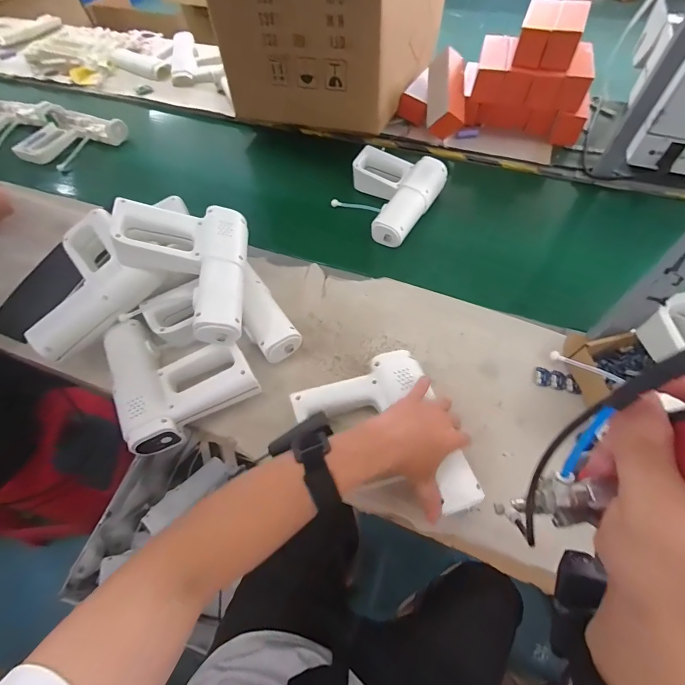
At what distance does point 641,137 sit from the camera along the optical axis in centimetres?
72.9

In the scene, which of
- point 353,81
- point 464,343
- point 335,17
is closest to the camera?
point 464,343

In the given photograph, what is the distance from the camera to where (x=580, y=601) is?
241 mm

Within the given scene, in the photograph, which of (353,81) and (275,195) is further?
(275,195)

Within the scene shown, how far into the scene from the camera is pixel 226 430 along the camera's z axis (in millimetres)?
525

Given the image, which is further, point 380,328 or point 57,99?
point 57,99

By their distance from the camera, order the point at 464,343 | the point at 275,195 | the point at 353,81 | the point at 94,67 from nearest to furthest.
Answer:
1. the point at 464,343
2. the point at 353,81
3. the point at 275,195
4. the point at 94,67

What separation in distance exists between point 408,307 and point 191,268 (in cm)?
36.0

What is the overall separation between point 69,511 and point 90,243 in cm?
73.5

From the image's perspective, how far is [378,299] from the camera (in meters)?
0.602

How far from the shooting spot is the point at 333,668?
49.4 centimetres

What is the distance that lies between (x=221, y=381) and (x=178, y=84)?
3.411 feet

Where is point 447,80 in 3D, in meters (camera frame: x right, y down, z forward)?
(0.228, -0.569, 0.789)

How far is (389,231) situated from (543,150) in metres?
0.447

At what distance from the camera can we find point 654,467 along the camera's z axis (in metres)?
0.152

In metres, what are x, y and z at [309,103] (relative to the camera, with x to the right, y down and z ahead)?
(-0.073, -0.535, 0.811)

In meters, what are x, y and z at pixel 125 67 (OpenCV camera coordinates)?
(-0.676, -0.858, 1.133)

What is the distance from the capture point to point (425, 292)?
0.587 m

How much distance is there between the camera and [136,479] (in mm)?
885

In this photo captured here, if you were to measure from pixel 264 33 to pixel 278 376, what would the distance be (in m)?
0.697

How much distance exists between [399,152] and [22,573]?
66.02 inches

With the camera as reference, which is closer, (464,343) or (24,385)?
(464,343)

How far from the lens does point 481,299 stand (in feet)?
4.115
